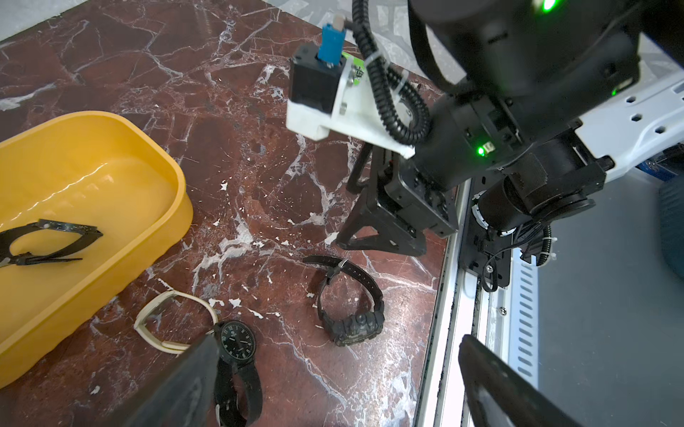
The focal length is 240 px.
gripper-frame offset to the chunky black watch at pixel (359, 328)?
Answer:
0.7 inches to the right / 4.3 inches down / 3.8 inches forward
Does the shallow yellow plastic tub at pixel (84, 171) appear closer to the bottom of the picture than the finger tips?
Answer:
no
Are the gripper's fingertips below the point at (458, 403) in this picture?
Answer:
no
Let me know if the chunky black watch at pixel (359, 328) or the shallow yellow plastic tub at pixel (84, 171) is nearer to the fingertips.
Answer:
the chunky black watch
